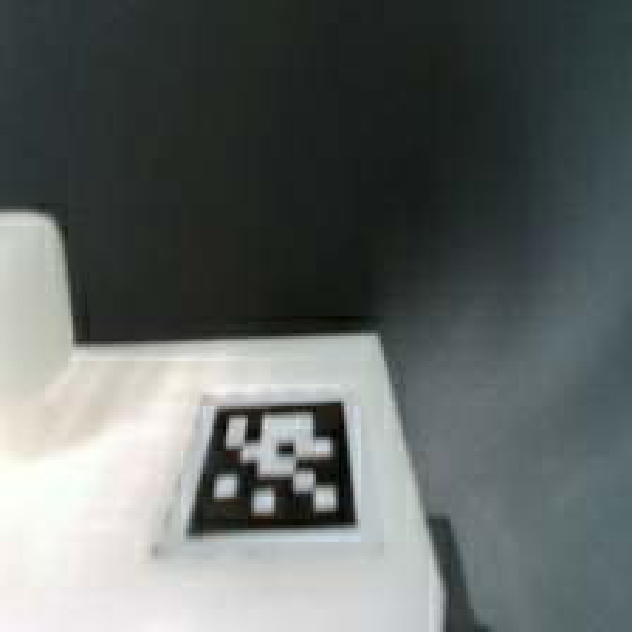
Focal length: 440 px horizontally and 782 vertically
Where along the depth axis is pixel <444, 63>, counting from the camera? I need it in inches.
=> 3.6
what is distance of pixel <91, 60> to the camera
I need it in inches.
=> 3.5
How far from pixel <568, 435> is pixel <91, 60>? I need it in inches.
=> 4.5
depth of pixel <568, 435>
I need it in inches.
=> 4.2
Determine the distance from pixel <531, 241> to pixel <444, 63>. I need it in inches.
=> 1.2
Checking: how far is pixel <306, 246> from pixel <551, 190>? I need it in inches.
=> 2.1
